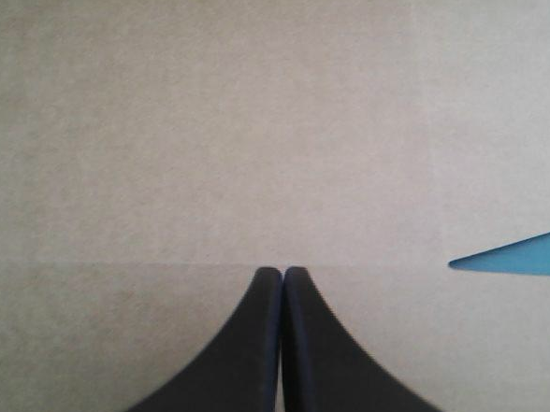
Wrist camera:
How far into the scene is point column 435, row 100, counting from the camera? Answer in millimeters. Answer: 213
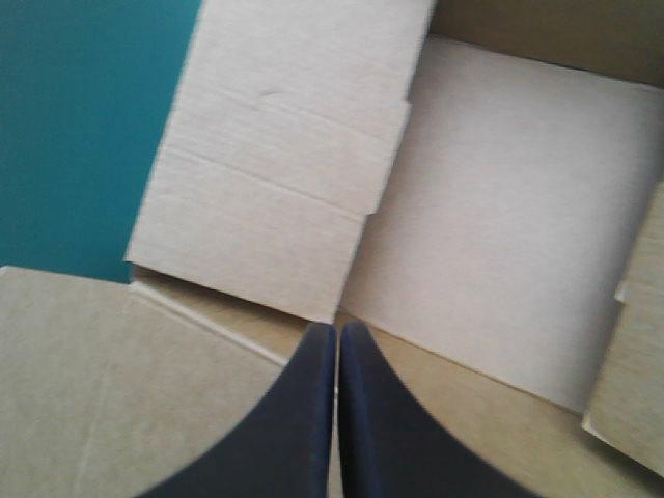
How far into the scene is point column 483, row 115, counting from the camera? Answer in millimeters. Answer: 305
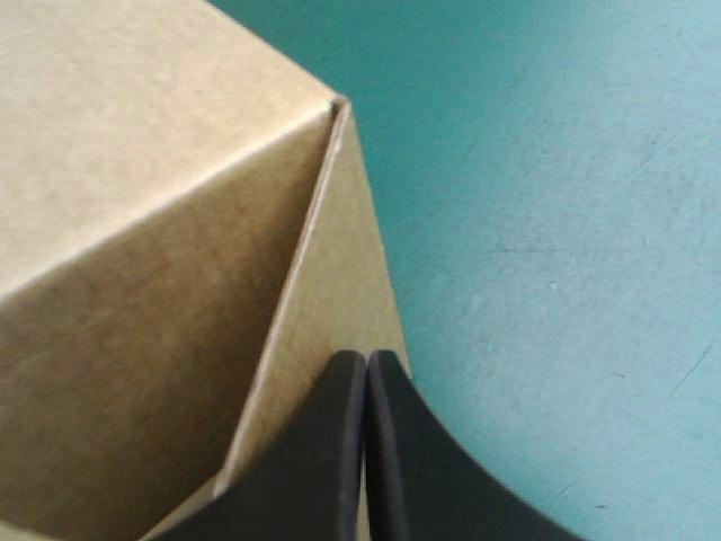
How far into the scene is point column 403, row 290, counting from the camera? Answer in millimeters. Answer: 285
